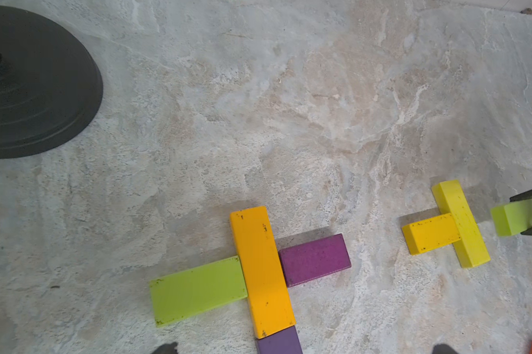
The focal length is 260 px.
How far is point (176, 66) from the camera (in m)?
0.239
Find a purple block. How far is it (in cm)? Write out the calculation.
Location: (315, 260)
Edge pixels: (283, 269), (347, 251)
Span in pixels = sqrt((347 - 283)**2 + (269 - 251)**2) = 66 px
Physical span ~ 5.7 cm
Distance = focal length * physical span / span in pixels = 260 * 5.7 / 66 = 22.5 cm
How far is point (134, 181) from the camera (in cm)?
20.0
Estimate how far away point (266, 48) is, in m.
0.280
